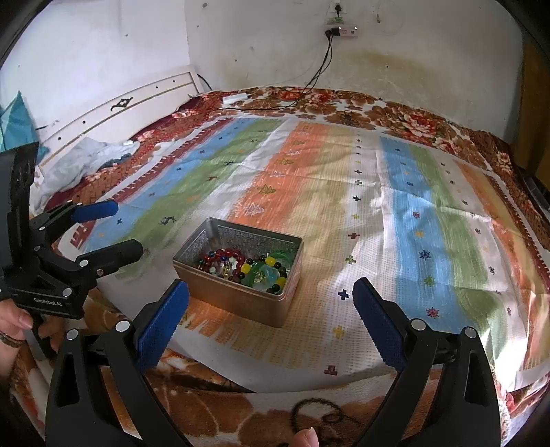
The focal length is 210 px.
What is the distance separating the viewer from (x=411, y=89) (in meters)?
0.75

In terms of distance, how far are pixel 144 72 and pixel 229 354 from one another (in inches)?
52.50

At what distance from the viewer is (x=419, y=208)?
0.39 metres

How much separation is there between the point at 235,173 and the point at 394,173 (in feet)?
1.35

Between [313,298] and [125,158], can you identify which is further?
[125,158]

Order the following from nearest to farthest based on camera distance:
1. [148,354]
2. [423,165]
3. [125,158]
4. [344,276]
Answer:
[148,354]
[344,276]
[423,165]
[125,158]

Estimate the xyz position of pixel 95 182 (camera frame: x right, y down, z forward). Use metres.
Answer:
(-0.588, -0.140, 0.499)

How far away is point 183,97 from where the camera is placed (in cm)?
105.5

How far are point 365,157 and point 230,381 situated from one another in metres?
0.60

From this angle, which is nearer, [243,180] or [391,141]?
[243,180]

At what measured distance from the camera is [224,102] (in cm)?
100.8

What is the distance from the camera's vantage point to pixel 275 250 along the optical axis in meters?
0.28

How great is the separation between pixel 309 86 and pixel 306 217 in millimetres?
973

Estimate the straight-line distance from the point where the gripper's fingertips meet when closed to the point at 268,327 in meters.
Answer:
0.13

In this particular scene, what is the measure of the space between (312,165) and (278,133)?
0.805 feet

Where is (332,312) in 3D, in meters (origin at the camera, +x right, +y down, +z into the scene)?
(0.071, 0.106, 0.236)

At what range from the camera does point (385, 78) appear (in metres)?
0.78

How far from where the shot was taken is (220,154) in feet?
1.90

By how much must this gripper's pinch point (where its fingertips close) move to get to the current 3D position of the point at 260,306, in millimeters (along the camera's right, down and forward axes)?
(-16, 48, 80)

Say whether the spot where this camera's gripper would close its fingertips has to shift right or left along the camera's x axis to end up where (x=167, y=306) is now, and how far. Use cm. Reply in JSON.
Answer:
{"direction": "left", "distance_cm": 5.1}

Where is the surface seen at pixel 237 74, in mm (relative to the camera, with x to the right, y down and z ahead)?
(-231, -934, 1056)

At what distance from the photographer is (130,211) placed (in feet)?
1.32

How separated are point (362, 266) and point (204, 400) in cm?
26.8

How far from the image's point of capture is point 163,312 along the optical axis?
8.1cm

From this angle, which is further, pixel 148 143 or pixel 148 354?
pixel 148 143

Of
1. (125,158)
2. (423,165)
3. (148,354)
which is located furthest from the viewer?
(125,158)

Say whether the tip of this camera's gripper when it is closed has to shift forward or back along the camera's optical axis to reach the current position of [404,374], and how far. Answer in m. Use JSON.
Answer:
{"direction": "back", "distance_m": 0.085}
